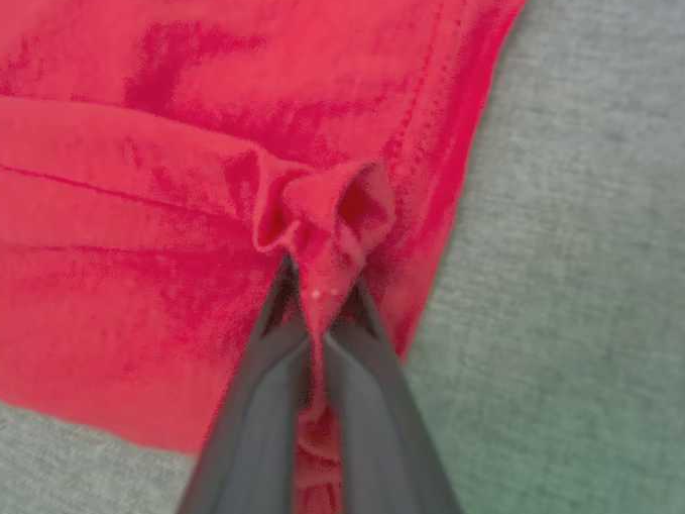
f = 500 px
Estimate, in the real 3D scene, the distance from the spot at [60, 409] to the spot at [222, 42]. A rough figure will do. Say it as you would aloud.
four inches
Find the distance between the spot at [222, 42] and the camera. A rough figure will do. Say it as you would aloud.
four inches
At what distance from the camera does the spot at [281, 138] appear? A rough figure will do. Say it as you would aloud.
four inches
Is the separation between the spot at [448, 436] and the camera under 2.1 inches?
no
